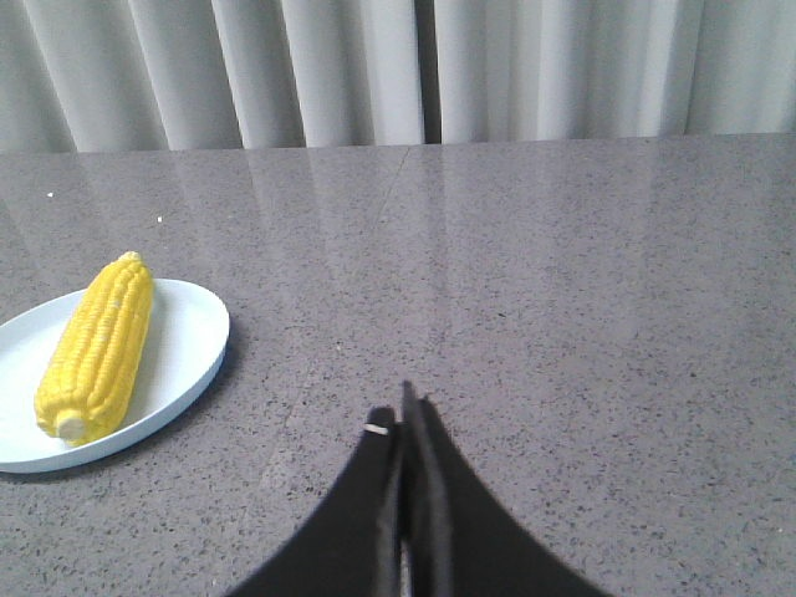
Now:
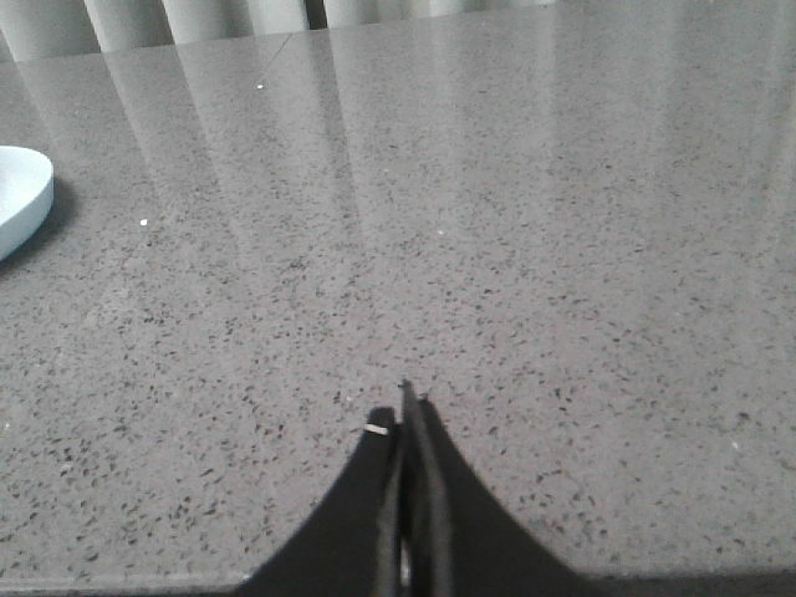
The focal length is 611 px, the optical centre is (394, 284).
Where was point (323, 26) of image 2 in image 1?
[438, 142]
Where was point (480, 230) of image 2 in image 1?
[576, 433]
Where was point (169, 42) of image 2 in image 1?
[302, 145]
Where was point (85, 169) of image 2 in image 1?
[245, 302]
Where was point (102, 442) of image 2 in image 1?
out of view
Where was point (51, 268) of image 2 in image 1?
[230, 417]
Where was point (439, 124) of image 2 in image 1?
[542, 292]
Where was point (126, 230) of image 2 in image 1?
[284, 383]
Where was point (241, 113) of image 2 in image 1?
[369, 250]
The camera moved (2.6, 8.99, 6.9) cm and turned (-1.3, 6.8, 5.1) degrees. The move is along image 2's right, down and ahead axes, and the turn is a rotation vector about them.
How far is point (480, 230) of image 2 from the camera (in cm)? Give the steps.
Same point in image 1: (576, 433)
Lens distortion: small
With the camera's turn undone = (576, 433) rotated by (1.3, -6.8, -5.1) degrees = (510, 401)
Parallax in y = 401 - 230 = 171 px
Pixels from centre = 401 - 284 = 117 px
Depth = (focal length * move down - pixels from centre * move ahead) / parallax = (611 * 8.99 - 117 * 6.9) / 171 = (5492.89 - 807.3) / 171 = 4685.59 / 171 = 27.4 cm
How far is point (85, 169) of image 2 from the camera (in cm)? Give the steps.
Same point in image 1: (245, 302)
Lens distortion: small
With the camera's turn undone = (245, 302) rotated by (1.3, -6.8, -5.1) degrees = (167, 306)
Parallax in y = 306 - 169 = 137 px
Pixels from centre = 306 - 284 = 22 px
Depth = (focal length * move down - pixels from centre * move ahead) / parallax = (611 * 8.99 - 22 * 6.9) / 137 = (5492.89 - 151.8) / 137 = 5341.09 / 137 = 39.0 cm
